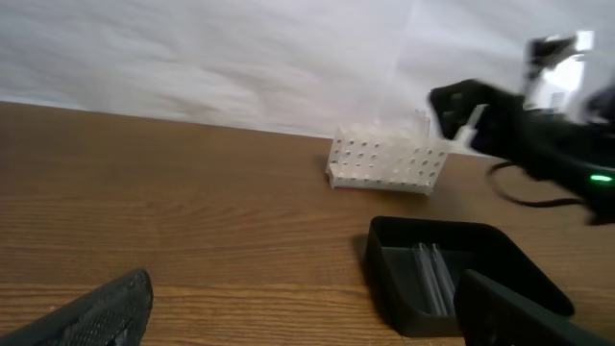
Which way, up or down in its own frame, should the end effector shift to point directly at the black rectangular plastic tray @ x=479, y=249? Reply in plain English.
For pointing at the black rectangular plastic tray @ x=479, y=249, the required vertical shift in the end effector's frame is down.
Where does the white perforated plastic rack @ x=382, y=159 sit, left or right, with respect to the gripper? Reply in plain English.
To line up with the white perforated plastic rack, the gripper must shift right.
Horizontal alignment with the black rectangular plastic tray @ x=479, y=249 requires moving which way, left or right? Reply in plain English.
In this image, the black rectangular plastic tray sits on the gripper's right.
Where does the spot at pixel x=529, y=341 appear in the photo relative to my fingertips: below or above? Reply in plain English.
The spot at pixel x=529, y=341 appears below the fingertips in the photo.
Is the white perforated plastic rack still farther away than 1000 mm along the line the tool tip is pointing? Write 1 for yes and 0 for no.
0
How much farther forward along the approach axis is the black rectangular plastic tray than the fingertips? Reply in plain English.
Counting only the direction the gripper points, the black rectangular plastic tray is ahead of the jaw tips by 263 mm.
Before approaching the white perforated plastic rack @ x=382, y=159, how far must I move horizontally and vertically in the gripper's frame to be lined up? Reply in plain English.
To line the gripper up with the white perforated plastic rack @ x=382, y=159 in its own frame, it should move 105 mm to the right and 127 mm down.
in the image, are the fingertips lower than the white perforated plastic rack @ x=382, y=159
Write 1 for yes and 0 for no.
1.
